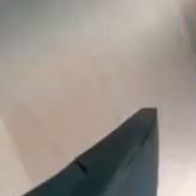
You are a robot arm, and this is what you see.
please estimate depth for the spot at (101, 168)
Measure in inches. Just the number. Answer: 2.9
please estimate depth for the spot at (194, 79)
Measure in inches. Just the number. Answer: 7.6
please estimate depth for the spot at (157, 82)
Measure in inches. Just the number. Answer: 7.7
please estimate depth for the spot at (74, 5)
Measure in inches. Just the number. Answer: 7.8
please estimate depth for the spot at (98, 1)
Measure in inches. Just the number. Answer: 7.7
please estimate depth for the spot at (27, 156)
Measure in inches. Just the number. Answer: 7.9
